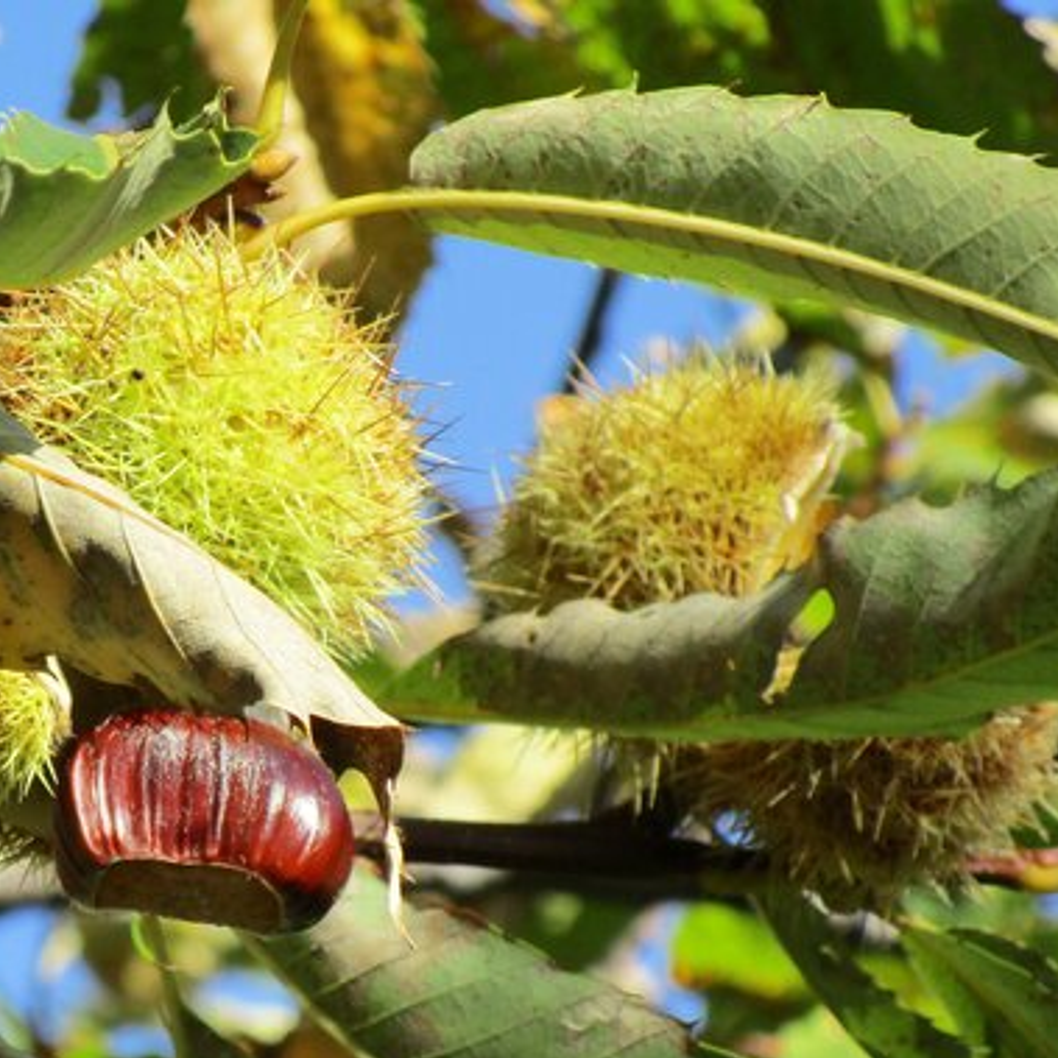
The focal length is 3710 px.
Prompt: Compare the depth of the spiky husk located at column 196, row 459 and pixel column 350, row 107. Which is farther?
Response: From the camera's viewpoint, the farther of the spiky husk located at column 196, row 459 and pixel column 350, row 107 is pixel column 350, row 107.

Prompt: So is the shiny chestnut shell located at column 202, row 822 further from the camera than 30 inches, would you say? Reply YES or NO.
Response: NO.

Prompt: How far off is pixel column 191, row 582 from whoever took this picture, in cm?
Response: Seen from the camera, pixel column 191, row 582 lies at a depth of 35.4 centimeters.

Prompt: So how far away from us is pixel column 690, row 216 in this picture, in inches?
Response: The camera is separated from pixel column 690, row 216 by 15.8 inches.

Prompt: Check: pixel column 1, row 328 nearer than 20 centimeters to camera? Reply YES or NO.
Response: NO.

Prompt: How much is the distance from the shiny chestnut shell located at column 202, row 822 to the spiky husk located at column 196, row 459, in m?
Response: Measured in 3D, the distance from the shiny chestnut shell located at column 202, row 822 to the spiky husk located at column 196, row 459 is 0.039 meters.

